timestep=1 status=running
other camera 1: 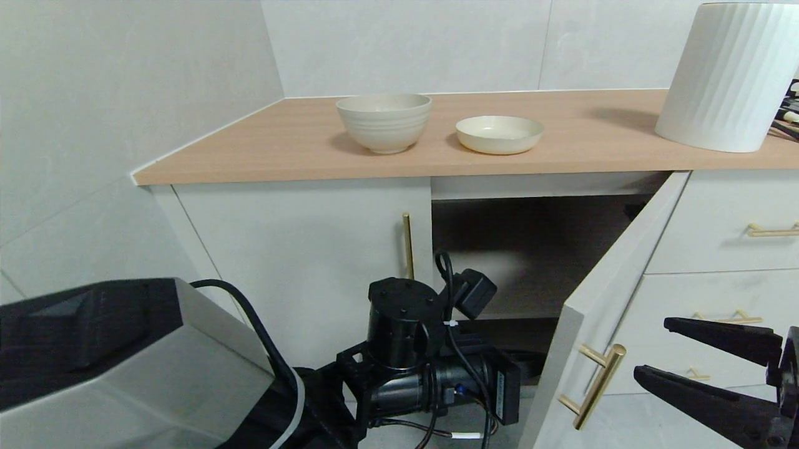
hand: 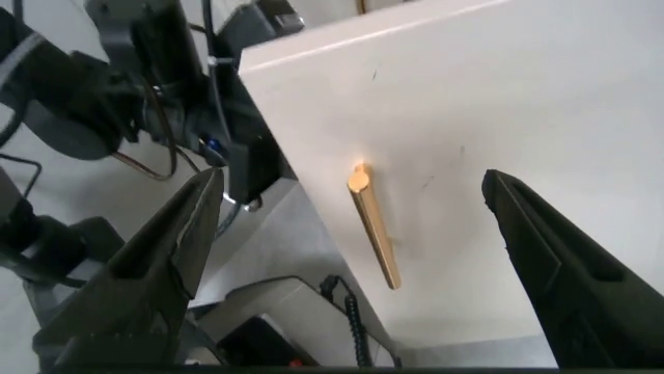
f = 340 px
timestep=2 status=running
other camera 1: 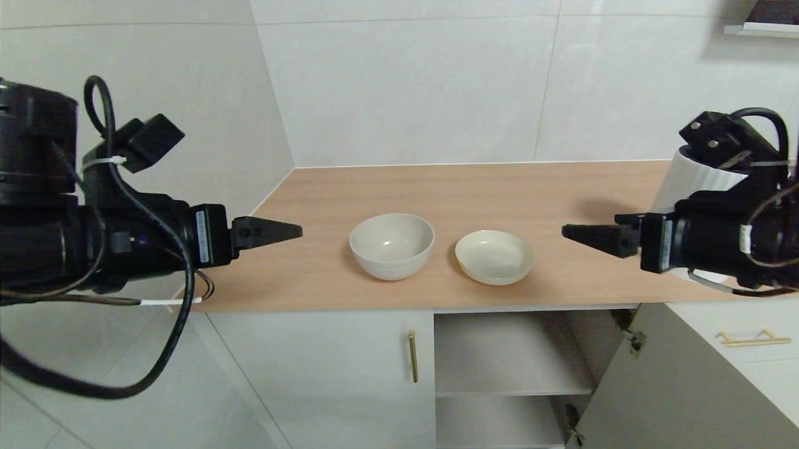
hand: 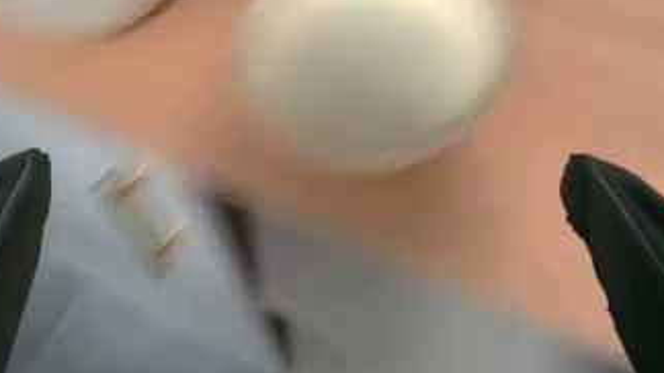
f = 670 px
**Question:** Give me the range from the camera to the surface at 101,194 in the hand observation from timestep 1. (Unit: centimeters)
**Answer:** Roughly 64.2 centimeters.

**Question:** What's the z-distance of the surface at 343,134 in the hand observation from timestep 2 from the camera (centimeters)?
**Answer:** Roughly 31.6 centimeters.

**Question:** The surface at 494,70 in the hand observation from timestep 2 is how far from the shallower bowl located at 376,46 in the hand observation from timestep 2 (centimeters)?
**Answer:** Roughly 6.0 centimeters.

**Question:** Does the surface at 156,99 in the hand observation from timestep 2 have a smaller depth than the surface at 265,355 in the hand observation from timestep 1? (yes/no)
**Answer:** Yes.

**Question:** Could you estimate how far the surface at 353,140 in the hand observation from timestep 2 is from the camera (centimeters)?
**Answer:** Roughly 31.3 centimeters.

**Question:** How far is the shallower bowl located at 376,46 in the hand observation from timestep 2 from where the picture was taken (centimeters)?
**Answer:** Roughly 34.6 centimeters.

